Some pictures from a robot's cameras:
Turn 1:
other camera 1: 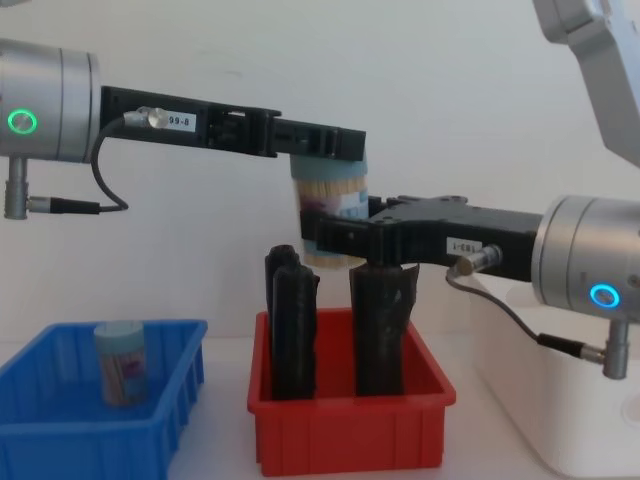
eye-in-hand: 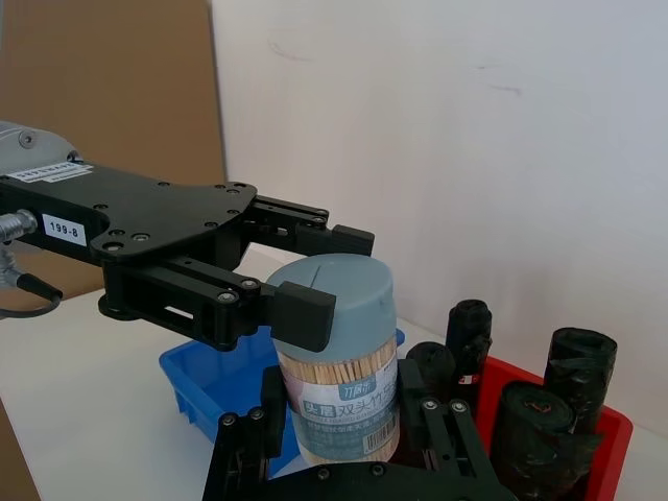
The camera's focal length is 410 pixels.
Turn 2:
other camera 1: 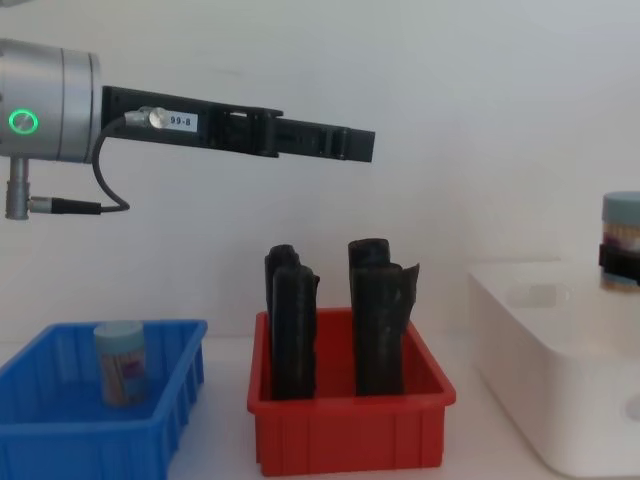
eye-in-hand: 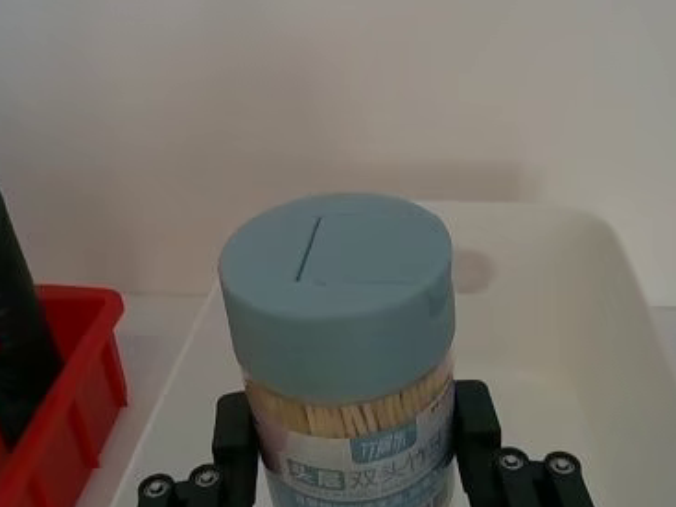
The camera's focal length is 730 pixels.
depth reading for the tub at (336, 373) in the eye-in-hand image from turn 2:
12.8 cm
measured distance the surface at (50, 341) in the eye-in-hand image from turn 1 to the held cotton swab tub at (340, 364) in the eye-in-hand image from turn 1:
64.1 cm
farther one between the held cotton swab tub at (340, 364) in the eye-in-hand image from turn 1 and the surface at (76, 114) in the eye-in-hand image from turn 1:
the surface at (76, 114) in the eye-in-hand image from turn 1
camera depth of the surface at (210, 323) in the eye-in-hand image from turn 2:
33.2 cm
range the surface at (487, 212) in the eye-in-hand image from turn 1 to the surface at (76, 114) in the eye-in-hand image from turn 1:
64.9 cm
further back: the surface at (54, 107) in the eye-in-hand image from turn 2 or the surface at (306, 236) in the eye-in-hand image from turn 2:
the surface at (54, 107) in the eye-in-hand image from turn 2
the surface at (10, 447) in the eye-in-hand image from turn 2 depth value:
39.3 cm
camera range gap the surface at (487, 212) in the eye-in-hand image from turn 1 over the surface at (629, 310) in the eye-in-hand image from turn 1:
8.2 cm
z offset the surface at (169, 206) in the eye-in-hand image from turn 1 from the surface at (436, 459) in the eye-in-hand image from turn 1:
4.6 cm
